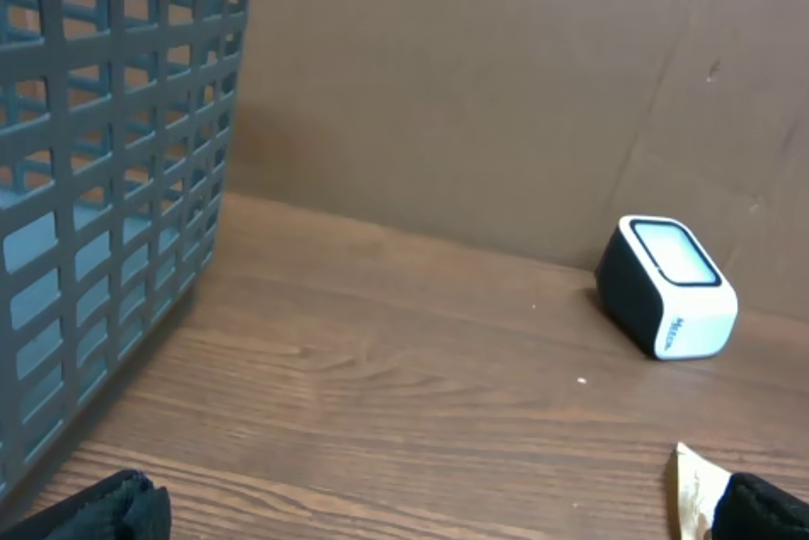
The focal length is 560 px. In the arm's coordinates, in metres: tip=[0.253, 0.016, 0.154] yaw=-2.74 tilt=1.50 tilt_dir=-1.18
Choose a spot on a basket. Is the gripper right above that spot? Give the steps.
Basket: pixel (55, 103)
Spot straight below the gripper: below the picture
Error right in the picture ≈ -0.126 m
Error up in the picture ≈ 0.121 m
Picture right, in the arm's axes = (cos(yaw), sin(yaw)) = (cos(-2.74), sin(-2.74)) = (-0.920, -0.391)
Picture up, in the arm's axes = (-sin(yaw), cos(yaw)) = (0.391, -0.920)
Move = error right * picture right + error up * picture up = -0.126 * (-0.920, -0.391) + 0.121 * (0.391, -0.920) = (0.163, -0.062) m
New position = tip + move = (0.253, 0.016) + (0.163, -0.062) = (0.416, -0.046) m
Distance to move = sqrt(0.163^2 + (-0.062)^2) = 0.174 m
Lined up (within 0.02 m)? 0.174 >= 0.02, so no
